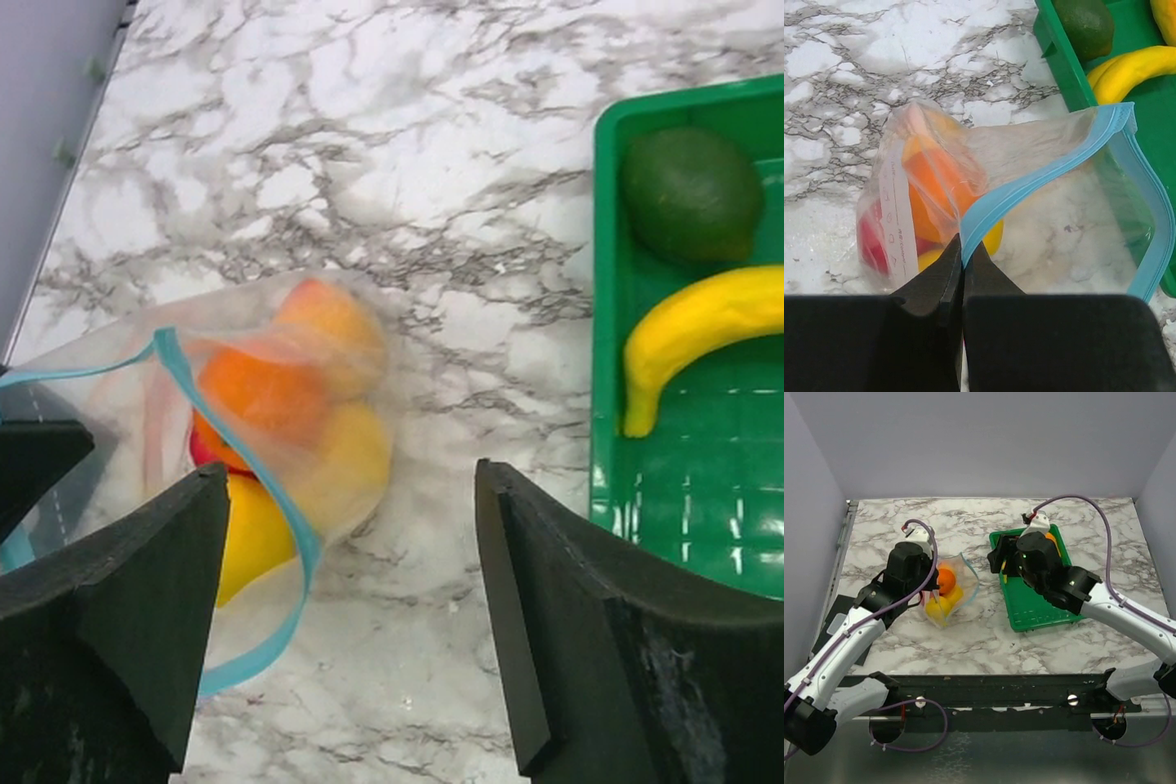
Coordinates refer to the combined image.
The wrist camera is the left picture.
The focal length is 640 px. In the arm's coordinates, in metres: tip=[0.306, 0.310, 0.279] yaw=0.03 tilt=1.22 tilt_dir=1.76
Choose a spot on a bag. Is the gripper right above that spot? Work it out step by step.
Bag: pixel (262, 392)
Going straight down, the gripper lands at: (549, 555)
Error right in the picture ≈ -0.116 m
Error up in the picture ≈ 0.077 m
Picture right, in the arm's axes = (cos(yaw), sin(yaw)) = (cos(0.03), sin(0.03)) = (1.000, 0.030)
Picture up, in the arm's axes = (-sin(yaw), cos(yaw)) = (-0.030, 1.000)
Move = error right · picture right + error up · picture up = -0.116 · (1.000, 0.030) + 0.077 · (-0.030, 1.000) = (-0.118, 0.074) m
New position = tip + move = (0.306, 0.310) + (-0.118, 0.074) = (0.188, 0.384) m
Distance to move = √((-0.118)² + 0.074²) = 0.139 m
Lined up (within 0.02 m)? 0.139 ≥ 0.02, so no
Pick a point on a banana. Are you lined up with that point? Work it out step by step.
Banana: pixel (758, 314)
Going straight down, the gripper lands at: (549, 555)
Error right in the picture ≈ 0.119 m
Error up in the picture ≈ 0.100 m
Picture right, in the arm's axes = (cos(yaw), sin(yaw)) = (cos(0.03), sin(0.03)) = (1.000, 0.030)
Picture up, in the arm's axes = (-sin(yaw), cos(yaw)) = (-0.030, 1.000)
Move = error right · picture right + error up · picture up = 0.119 · (1.000, 0.030) + 0.100 · (-0.030, 1.000) = (0.116, 0.104) m
New position = tip + move = (0.306, 0.310) + (0.116, 0.104) = (0.422, 0.414) m
Distance to move = √(0.116² + 0.104²) = 0.156 m
Lined up (within 0.02 m)? 0.156 ≥ 0.02, so no
